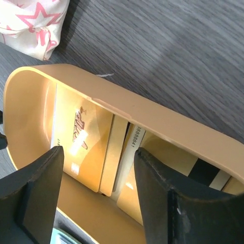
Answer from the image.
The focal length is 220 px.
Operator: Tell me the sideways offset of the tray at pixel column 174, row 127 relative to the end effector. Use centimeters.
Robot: Right by 3.9 centimetres.
